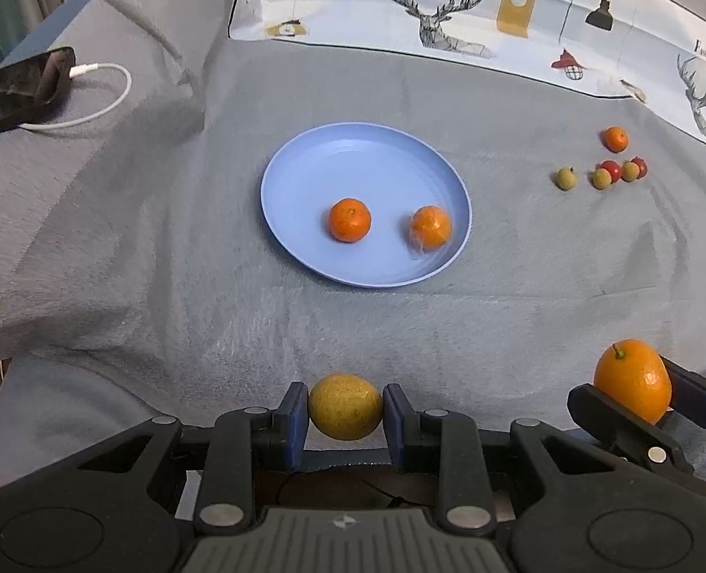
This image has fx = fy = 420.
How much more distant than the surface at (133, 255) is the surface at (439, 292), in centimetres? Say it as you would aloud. eight centimetres
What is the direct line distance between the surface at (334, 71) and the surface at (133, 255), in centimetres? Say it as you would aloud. thirty-seven centimetres
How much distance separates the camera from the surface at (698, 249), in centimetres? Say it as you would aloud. forty-three centimetres
